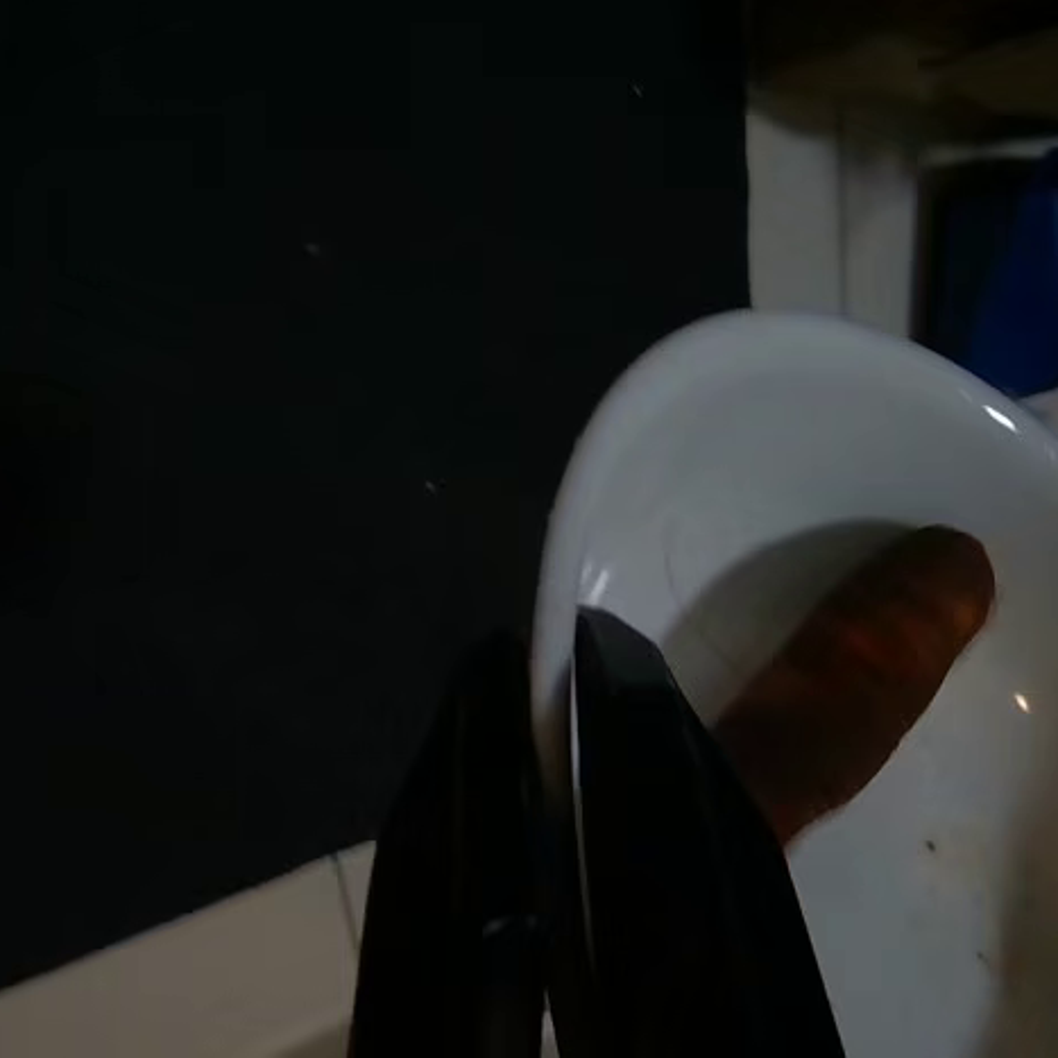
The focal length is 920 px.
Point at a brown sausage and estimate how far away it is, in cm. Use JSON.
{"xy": [816, 723], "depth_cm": 13.2}
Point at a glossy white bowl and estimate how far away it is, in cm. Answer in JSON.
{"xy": [1004, 900], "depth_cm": 15.8}
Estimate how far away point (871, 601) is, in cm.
14.8
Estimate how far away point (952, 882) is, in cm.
15.7
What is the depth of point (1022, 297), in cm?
93.7
